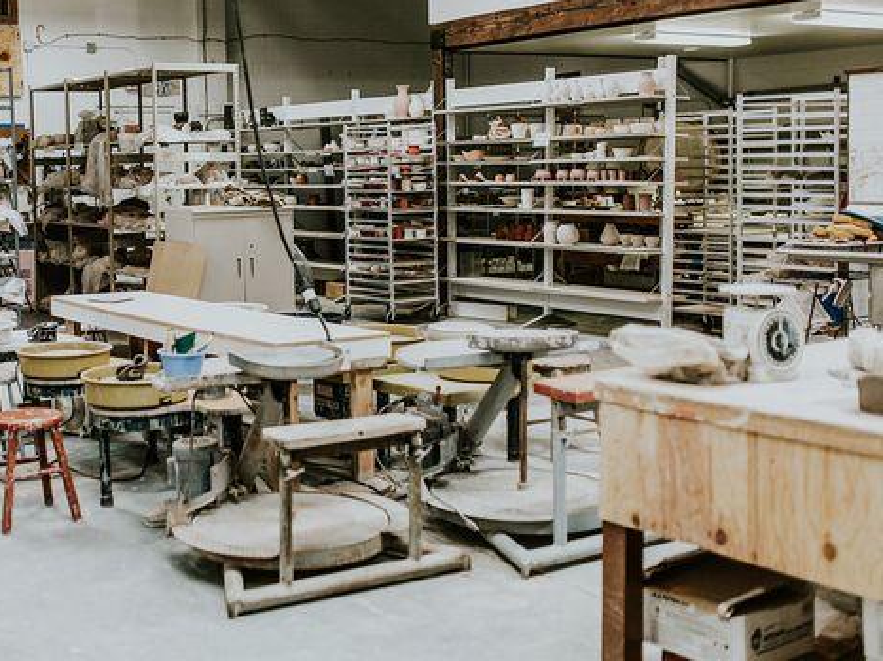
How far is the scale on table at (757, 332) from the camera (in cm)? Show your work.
Edges: (762, 282), (762, 381)
Real size: about 21.5 cm
Size in the image = 381 - 282 = 99 px
Focal length: about 1190 px
Depth = focal length * real size / size in the image = 1190 * 21.5 / 99 = 258.4 cm
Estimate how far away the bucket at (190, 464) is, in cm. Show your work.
Edges: (187, 436), (187, 501)
Real size: about 27.6 cm
Size in the image = 501 - 436 = 65 px
Depth = focal length * real size / size in the image = 1190 * 27.6 / 65 = 505.3 cm
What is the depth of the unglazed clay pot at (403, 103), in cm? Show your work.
Edges: (403, 84), (402, 119)
Real size: about 34.6 cm
Size in the image = sqrt((403 - 402)^2 + (119 - 84)^2) = 35 px
Depth = focal length * real size / size in the image = 1190 * 34.6 / 35 = 1176.4 cm
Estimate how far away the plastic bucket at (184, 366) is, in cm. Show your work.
Edges: (160, 364), (203, 366)
Real size: about 17.3 cm
Size in the image = sqrt((203 - 160)^2 + (366 - 364)^2) = 43 px
Depth = focal length * real size / size in the image = 1190 * 17.3 / 43 = 478.8 cm
